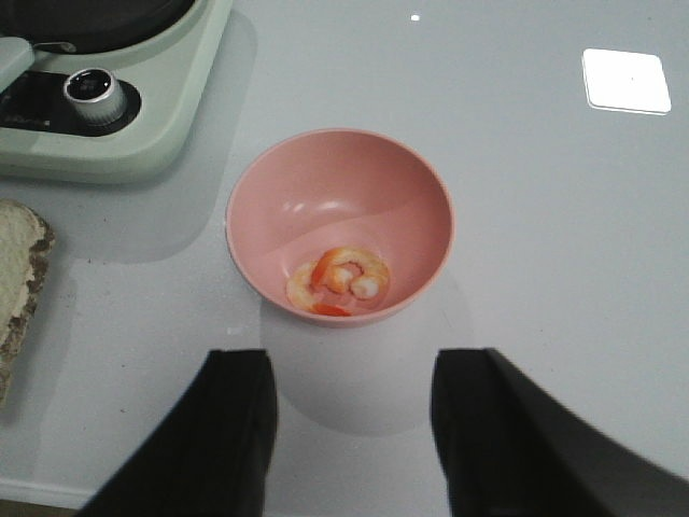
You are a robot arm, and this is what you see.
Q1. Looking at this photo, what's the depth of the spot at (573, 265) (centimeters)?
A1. Depth: 36.3 centimeters.

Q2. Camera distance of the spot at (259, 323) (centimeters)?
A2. Its depth is about 33.9 centimeters.

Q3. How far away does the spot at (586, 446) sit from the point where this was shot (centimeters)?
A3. Somewhere near 7.7 centimeters.

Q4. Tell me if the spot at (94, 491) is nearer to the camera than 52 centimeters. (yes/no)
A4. yes

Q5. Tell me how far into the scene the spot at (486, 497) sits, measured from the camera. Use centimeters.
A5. Maybe 7.7 centimeters.

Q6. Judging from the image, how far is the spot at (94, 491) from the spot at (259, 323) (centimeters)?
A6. Just about 12.7 centimeters.

